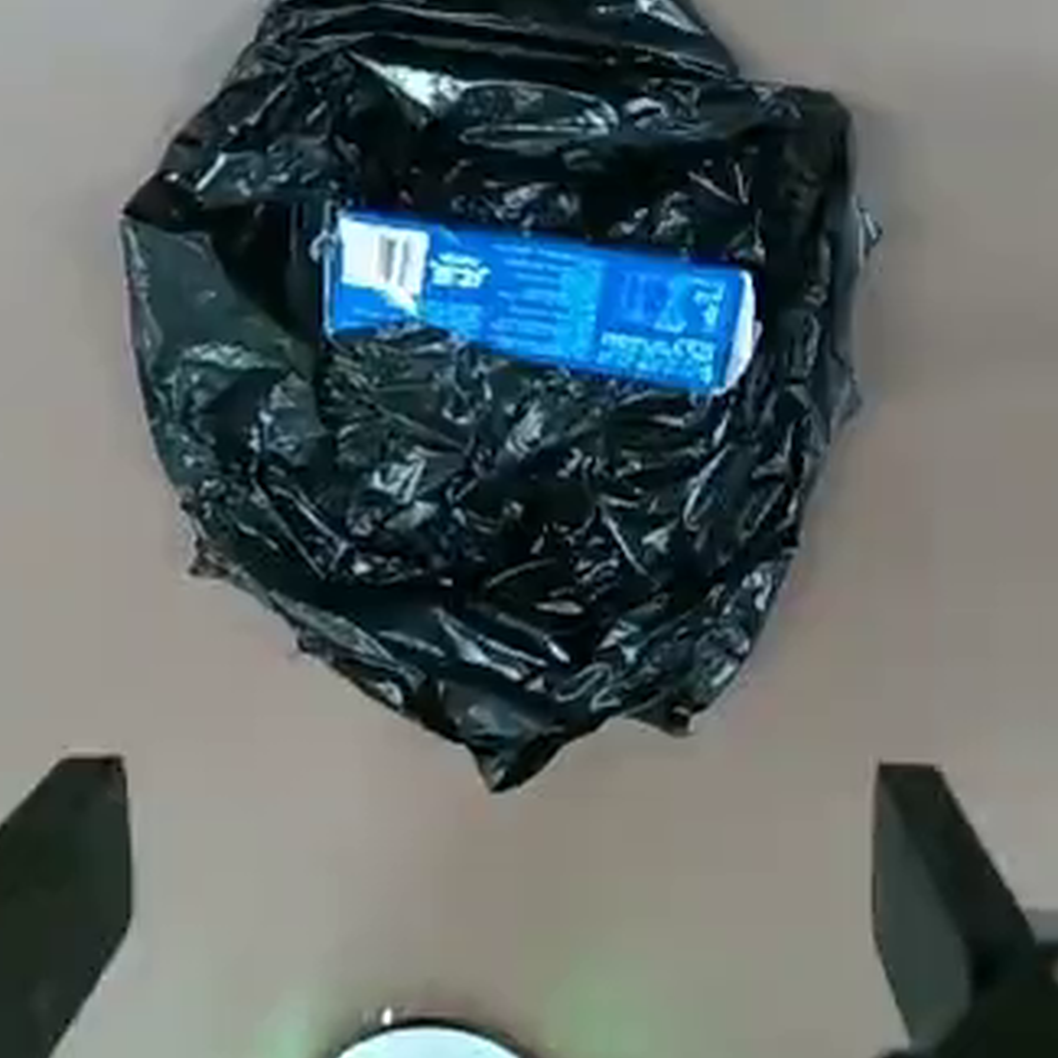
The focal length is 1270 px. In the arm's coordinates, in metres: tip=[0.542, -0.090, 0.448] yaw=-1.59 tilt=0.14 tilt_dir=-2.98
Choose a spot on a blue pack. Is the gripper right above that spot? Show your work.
Blue pack: at (542, 297)
Going straight down, the gripper lands at: (546, 248)
Gap right in the picture ~ -0.003 m
Gap up in the picture ~ -0.021 m
Picture right, in the arm's axes = (cos(yaw), sin(yaw)) = (cos(-1.59), sin(-1.59)) = (-0.019, -1.000)
Picture up, in the arm's axes = (-sin(yaw), cos(yaw)) = (1.000, -0.019)
Move = gap right * picture right + gap up * picture up = -0.003 * (-0.019, -1.000) + (-0.021) * (1.000, -0.019) = (-0.021, 0.003) m
New position = tip + move = (0.542, -0.090) + (-0.021, 0.003) = (0.521, -0.087) m
Length of the move = sqrt((-0.021)**2 + 0.003**2) = 0.021 m
Lined up (within 0.02 m)? 0.021 >= 0.02, so no
